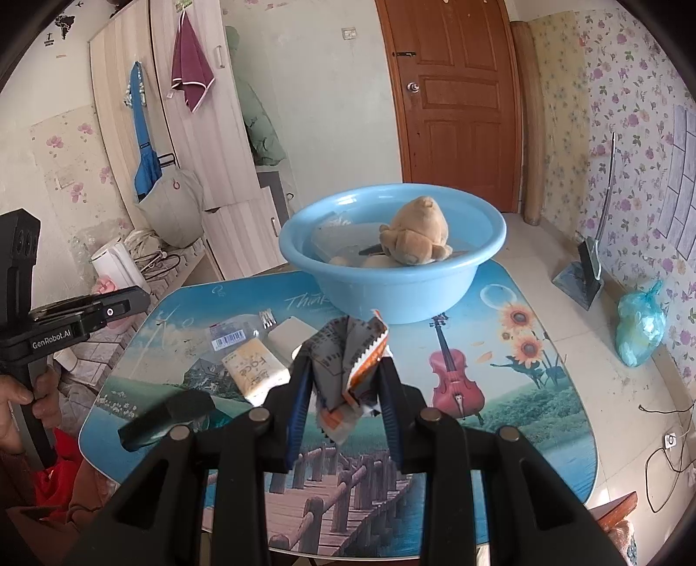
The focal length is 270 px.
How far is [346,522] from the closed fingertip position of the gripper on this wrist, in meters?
0.118

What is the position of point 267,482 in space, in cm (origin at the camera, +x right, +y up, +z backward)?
(-5.9, -14.4, -16.2)

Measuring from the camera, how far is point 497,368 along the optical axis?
21.1 centimetres

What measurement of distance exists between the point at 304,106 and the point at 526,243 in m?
1.537

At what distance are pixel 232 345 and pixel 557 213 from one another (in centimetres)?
184.2

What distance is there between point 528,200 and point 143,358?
2.027m

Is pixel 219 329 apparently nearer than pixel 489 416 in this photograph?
No

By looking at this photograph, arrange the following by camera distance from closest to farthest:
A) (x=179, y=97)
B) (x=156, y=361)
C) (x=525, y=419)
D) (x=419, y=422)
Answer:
(x=419, y=422) → (x=525, y=419) → (x=156, y=361) → (x=179, y=97)

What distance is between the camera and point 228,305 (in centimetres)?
36.3

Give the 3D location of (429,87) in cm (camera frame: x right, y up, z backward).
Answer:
(49.6, 120.9, -115.8)

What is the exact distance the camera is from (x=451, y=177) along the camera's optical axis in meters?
1.520

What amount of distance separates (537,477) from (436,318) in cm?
23.9

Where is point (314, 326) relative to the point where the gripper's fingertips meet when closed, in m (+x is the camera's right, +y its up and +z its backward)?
(-0.036, 0.000, -0.170)

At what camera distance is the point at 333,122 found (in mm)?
1336

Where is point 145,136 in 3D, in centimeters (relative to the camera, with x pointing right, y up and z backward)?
(-77.3, 61.5, -68.3)

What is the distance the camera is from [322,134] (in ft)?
4.548

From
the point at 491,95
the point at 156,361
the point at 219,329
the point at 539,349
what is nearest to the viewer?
the point at 539,349

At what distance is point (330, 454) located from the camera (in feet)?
0.585

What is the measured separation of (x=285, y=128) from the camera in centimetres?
134.8

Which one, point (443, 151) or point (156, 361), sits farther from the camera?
point (443, 151)

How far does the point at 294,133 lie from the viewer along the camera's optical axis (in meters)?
1.373

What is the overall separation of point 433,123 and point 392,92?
31.1 centimetres

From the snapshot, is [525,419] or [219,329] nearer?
[525,419]

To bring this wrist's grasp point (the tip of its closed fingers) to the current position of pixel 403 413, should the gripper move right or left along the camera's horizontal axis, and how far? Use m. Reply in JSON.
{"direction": "right", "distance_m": 0.018}

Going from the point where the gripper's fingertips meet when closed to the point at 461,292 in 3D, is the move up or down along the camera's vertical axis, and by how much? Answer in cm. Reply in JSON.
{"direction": "up", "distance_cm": 3.8}

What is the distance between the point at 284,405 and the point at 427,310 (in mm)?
200

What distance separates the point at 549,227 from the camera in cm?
133.9
